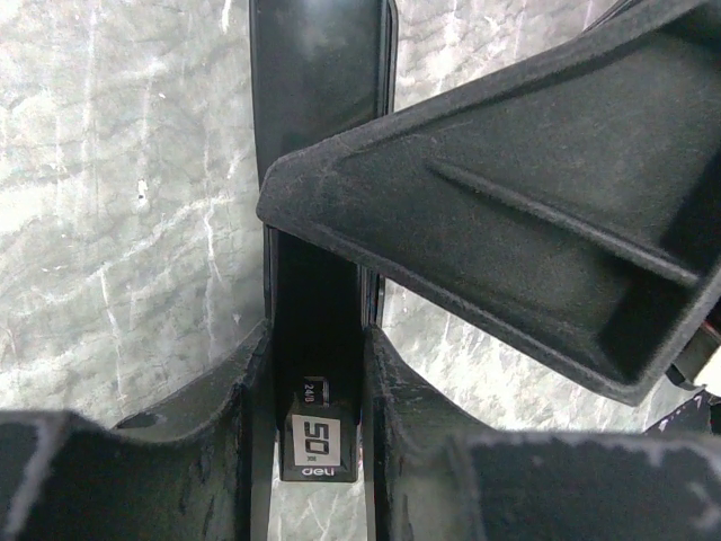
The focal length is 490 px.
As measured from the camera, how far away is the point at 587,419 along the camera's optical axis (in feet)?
0.90

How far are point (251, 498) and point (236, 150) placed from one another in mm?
103

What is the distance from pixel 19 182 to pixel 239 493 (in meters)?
0.10

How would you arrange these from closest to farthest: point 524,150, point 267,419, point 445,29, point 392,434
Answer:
point 392,434, point 524,150, point 267,419, point 445,29

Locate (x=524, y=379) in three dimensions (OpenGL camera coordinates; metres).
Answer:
(0.080, -0.053, -0.240)

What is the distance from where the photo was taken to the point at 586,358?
0.296ft

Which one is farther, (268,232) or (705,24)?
(268,232)

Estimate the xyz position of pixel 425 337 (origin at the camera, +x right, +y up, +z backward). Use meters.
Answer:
(0.027, -0.028, -0.204)

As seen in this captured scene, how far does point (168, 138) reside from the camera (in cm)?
14.1

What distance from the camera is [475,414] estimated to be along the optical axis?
0.747 ft

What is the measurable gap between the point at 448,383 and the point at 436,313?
0.03m

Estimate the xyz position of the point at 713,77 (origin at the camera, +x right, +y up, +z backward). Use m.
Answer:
(0.058, 0.032, -0.081)

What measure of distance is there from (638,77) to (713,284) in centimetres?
3.7

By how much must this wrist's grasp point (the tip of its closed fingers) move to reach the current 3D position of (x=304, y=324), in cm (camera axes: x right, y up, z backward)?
(-0.2, 0.5, 3.1)

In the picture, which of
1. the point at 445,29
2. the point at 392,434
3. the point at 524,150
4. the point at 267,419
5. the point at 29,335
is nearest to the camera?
the point at 392,434

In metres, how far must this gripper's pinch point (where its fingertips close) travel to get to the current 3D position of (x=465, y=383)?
0.10

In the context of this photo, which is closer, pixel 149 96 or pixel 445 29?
pixel 149 96

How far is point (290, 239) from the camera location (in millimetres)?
109

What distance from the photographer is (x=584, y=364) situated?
0.293ft

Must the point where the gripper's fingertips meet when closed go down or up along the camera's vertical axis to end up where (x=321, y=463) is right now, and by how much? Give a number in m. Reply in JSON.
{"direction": "down", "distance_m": 0.036}

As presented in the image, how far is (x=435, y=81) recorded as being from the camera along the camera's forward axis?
18.5cm

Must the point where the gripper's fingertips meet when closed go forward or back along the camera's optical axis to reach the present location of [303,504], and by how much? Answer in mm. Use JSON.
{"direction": "forward", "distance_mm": 38}

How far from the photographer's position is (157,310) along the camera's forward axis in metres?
0.15

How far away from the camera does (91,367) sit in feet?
0.46

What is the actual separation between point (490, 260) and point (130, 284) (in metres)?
0.10

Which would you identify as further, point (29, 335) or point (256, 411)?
point (29, 335)

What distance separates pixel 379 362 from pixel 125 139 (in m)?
0.10
